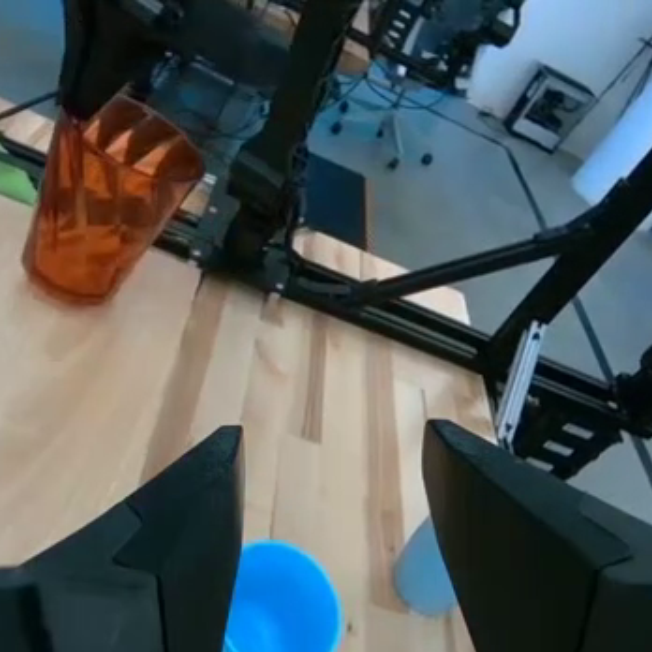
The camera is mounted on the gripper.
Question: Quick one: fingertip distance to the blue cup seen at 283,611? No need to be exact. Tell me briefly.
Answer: Distance is 0.36 m.

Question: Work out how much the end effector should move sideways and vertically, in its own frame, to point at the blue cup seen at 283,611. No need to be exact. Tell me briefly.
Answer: Shift 0.01 m left and 0.27 m down.

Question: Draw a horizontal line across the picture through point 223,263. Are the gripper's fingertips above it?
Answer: No.

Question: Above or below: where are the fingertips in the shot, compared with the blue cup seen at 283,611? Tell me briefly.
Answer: In the shot, the fingertips are above the blue cup seen at 283,611.

